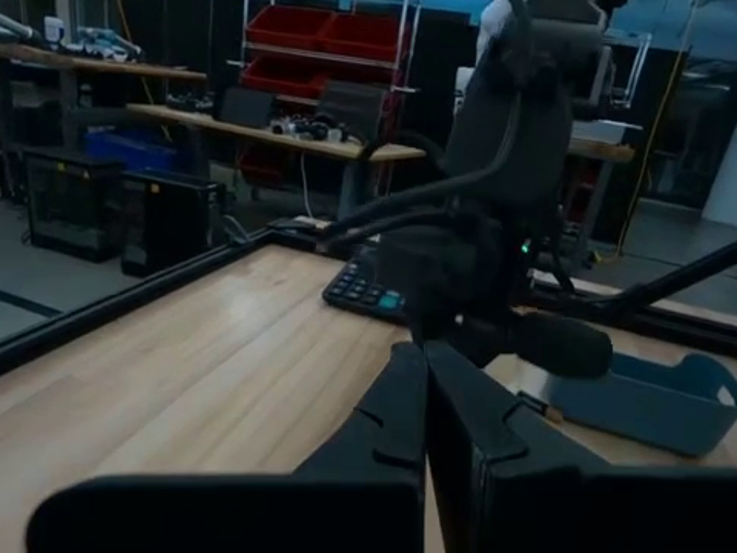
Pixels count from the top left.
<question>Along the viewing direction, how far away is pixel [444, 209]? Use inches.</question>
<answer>Approx. 11.5 in.</answer>
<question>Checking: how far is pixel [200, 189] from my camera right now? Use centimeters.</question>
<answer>Approx. 242.3 cm.</answer>
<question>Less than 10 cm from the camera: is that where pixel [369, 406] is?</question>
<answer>Yes.</answer>
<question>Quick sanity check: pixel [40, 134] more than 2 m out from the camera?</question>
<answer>Yes.</answer>
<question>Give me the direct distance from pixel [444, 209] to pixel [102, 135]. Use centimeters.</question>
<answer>Approx. 361.0 cm.</answer>
